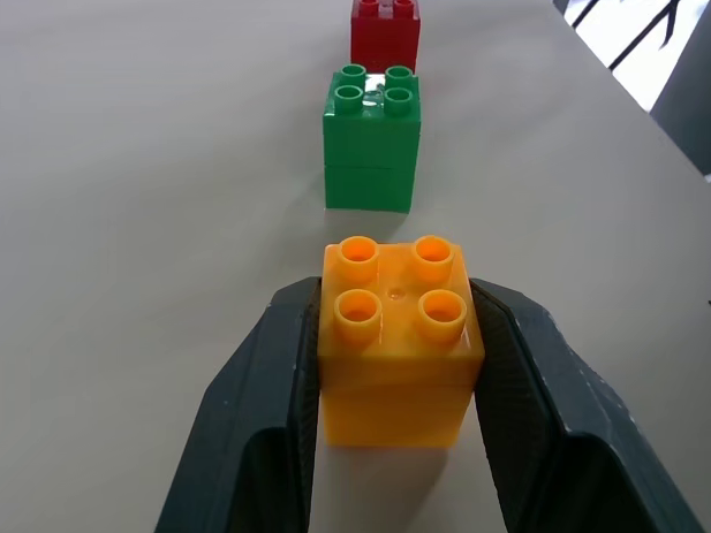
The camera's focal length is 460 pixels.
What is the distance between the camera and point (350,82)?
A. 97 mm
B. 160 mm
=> B. 160 mm
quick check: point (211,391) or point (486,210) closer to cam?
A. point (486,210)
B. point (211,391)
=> B. point (211,391)
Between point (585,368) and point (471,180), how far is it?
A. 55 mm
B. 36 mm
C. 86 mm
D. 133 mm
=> D. 133 mm
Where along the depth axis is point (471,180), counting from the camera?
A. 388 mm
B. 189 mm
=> B. 189 mm
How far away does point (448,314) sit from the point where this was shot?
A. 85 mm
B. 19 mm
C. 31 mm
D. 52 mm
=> A. 85 mm
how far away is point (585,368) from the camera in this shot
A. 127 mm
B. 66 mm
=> B. 66 mm
